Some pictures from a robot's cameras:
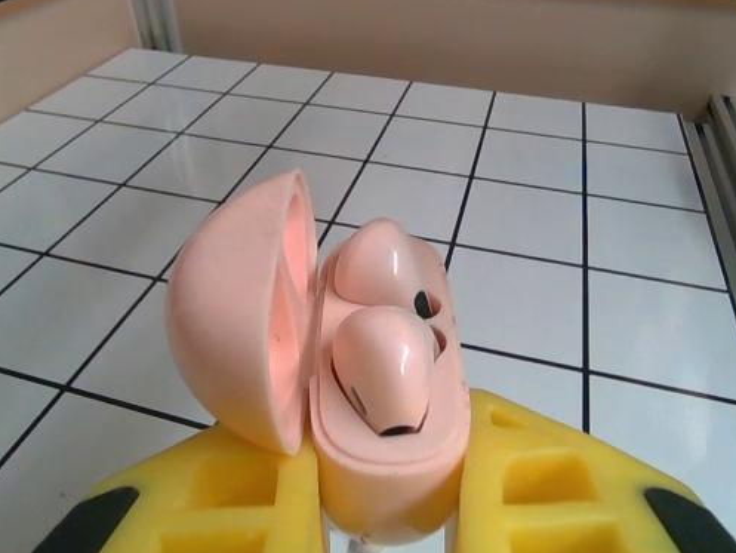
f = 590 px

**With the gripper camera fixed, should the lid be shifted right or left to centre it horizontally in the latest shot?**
right

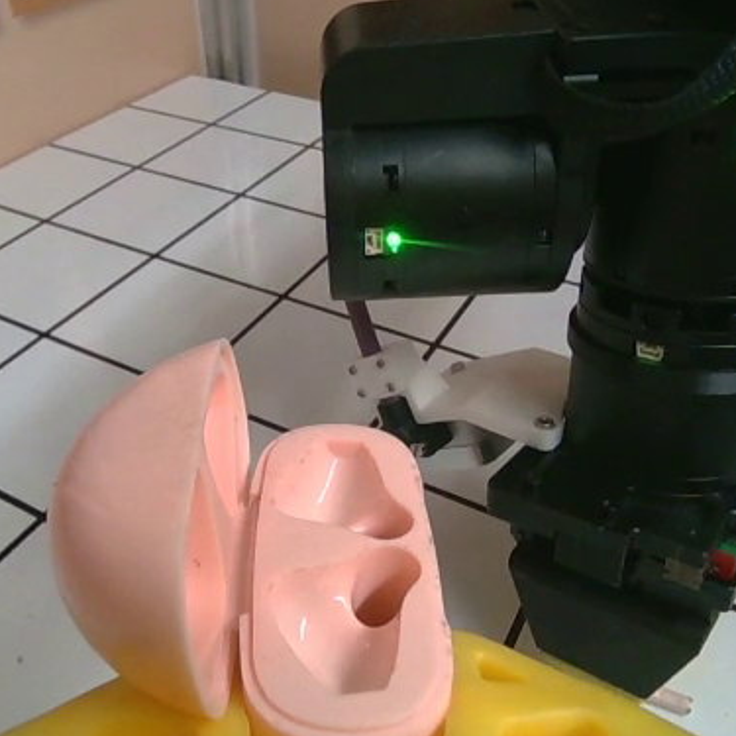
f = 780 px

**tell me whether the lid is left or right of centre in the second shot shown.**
left

